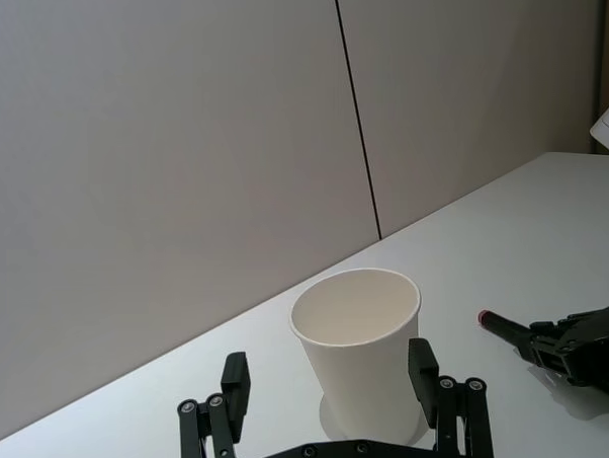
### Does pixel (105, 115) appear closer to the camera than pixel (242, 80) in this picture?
Yes.

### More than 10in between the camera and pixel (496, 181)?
Yes.

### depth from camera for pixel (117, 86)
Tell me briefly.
It's about 14.7in away.

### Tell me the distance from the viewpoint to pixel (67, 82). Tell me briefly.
Depth: 13.9in.

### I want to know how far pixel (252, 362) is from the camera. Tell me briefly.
Pixel (252, 362) sits about 15.9in away.

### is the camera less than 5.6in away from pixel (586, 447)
No.

